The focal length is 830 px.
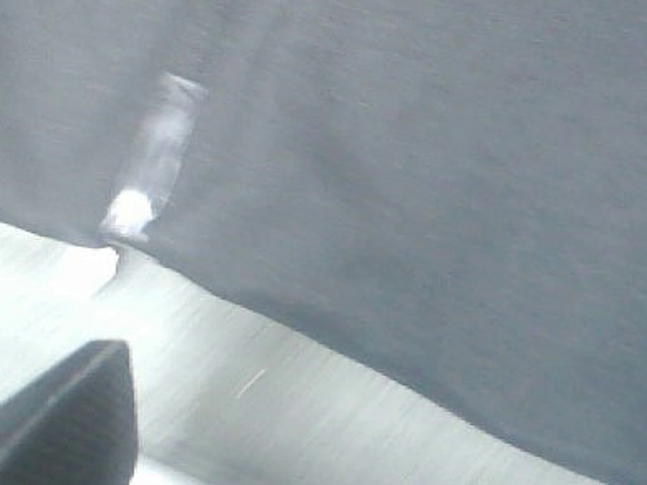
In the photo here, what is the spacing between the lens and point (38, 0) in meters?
0.47

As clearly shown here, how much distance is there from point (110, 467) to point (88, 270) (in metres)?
0.33

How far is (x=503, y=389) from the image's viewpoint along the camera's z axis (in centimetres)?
35.8

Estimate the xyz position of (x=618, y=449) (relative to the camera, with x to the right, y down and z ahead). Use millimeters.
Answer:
(121, 85, 340)

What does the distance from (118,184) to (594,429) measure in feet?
0.84

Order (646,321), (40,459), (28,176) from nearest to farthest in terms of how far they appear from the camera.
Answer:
(40,459), (646,321), (28,176)

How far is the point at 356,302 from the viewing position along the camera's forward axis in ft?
1.26

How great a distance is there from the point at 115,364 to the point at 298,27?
34.2 cm

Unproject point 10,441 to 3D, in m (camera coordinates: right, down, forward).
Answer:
(-0.032, 0.020, 0.092)

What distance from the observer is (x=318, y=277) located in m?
0.39

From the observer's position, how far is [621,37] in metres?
0.39

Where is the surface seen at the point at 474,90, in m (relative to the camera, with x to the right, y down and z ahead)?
(0.074, -0.075, 0.398)

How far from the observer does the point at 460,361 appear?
366 millimetres

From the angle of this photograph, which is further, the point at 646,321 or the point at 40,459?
the point at 646,321

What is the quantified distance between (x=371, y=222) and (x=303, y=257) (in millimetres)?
36

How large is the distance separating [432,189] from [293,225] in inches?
2.72

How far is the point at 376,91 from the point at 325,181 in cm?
5.3

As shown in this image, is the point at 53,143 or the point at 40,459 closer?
the point at 40,459

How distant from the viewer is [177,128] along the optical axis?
0.43m

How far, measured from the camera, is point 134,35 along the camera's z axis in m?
0.45

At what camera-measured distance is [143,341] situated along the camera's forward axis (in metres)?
0.41

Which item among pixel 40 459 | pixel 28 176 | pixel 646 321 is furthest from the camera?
pixel 28 176

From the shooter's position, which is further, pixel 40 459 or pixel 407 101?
pixel 407 101
